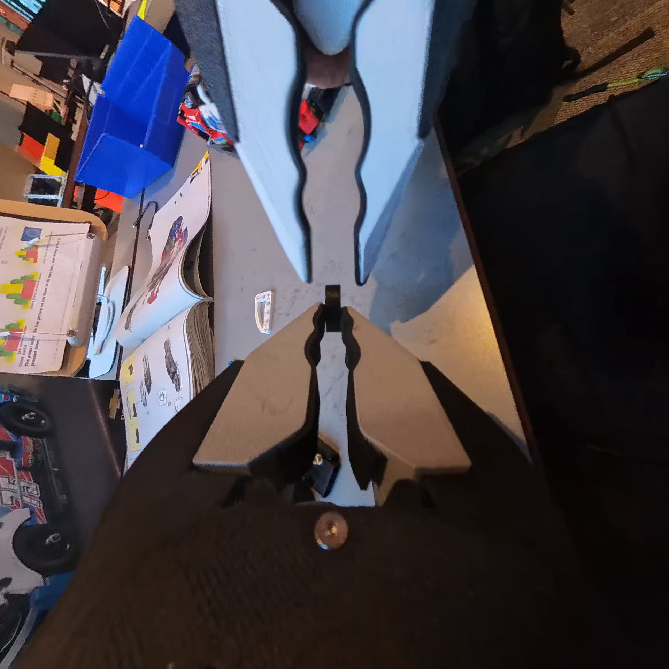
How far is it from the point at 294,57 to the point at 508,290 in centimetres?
21.0

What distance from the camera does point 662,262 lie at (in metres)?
0.167

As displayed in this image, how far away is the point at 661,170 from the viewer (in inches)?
6.80

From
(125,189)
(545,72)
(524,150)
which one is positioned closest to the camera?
(524,150)

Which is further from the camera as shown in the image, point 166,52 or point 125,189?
point 125,189

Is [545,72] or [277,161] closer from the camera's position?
[277,161]

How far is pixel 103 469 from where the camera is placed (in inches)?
15.13

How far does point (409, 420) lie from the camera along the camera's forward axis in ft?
0.245

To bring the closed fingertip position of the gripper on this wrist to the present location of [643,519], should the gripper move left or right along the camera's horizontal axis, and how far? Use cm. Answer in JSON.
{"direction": "right", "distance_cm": 17.8}

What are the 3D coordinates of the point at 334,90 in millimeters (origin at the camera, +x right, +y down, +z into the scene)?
(0, -213, 245)

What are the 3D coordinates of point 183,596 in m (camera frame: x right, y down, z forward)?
(-0.023, 0.040, 0.043)

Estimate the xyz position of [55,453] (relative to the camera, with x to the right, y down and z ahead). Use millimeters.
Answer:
(-352, 149, 353)

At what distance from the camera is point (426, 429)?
0.072 meters

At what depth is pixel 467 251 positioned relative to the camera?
0.504ft

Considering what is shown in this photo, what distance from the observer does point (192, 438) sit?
0.070 metres

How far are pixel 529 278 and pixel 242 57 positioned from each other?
222mm

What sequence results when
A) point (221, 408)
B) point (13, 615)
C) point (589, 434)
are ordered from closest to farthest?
point (221, 408) < point (589, 434) < point (13, 615)

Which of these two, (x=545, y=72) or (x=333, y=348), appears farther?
(x=545, y=72)

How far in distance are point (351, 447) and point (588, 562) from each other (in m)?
0.214

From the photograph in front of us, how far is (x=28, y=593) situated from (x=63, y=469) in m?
0.125

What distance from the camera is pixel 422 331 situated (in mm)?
162

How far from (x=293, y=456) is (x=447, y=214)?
158 millimetres

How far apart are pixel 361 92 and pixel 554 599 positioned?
0.144m

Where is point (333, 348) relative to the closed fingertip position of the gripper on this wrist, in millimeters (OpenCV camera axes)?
(0, 25, 48)

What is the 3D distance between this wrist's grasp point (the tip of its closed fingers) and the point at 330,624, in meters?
0.126

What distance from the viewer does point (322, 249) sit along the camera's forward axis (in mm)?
226

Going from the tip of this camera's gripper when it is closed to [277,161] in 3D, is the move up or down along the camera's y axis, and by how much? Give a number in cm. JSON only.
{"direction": "up", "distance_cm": 5.4}
